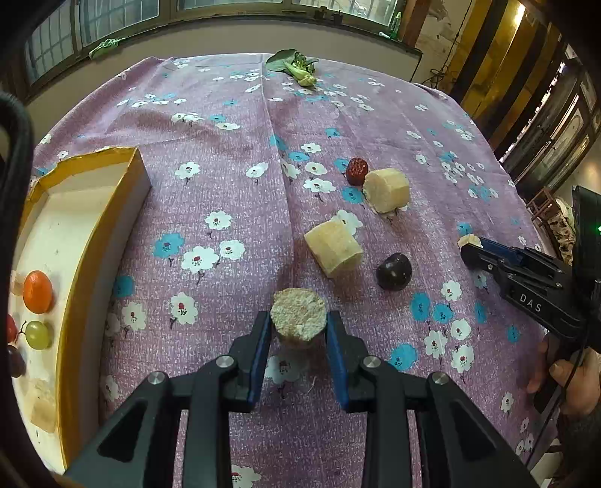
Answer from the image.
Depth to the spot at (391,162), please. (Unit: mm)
That's 236 millimeters.
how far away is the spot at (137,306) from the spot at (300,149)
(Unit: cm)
I get 20 centimeters.
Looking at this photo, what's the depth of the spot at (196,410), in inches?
The camera is 2 inches from the spot at (196,410).
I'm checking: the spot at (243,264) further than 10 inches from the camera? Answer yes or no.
No
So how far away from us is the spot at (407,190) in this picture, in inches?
Close to 7 inches.
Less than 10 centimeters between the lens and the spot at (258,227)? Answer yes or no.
No
